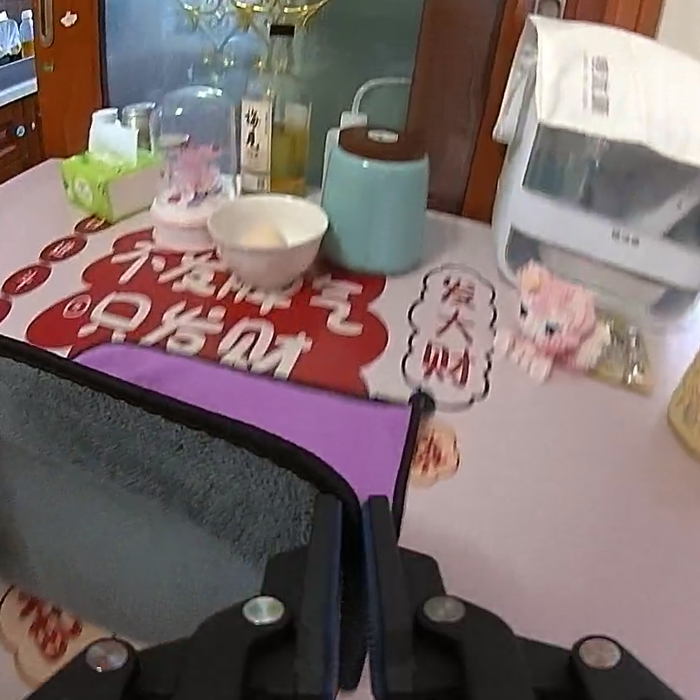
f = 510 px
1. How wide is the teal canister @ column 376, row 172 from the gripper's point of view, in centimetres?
10.5
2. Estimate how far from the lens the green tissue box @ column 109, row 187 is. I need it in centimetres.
52.8
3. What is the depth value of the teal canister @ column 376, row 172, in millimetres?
442
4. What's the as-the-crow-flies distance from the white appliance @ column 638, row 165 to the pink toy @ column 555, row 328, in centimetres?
19.8
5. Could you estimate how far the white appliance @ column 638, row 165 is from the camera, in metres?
0.403
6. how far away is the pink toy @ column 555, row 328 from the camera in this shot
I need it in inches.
15.7
